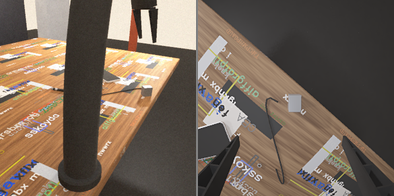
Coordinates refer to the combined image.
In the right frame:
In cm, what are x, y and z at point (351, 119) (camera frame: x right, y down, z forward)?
(39.7, 15.8, 114.5)

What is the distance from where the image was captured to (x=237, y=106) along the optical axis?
346 mm

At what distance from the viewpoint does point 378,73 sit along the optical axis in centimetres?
113.5

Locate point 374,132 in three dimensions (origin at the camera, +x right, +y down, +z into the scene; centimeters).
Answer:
(61.3, 27.5, 117.8)

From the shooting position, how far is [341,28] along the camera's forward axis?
3.527 ft

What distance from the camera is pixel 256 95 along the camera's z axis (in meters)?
0.35

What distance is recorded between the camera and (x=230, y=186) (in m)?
0.36

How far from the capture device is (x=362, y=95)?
3.731 feet

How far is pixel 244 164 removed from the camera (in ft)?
1.18

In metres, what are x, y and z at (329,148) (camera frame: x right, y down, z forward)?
(0.078, 0.120, 0.377)

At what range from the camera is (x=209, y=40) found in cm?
32.5

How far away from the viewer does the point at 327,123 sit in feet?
1.21
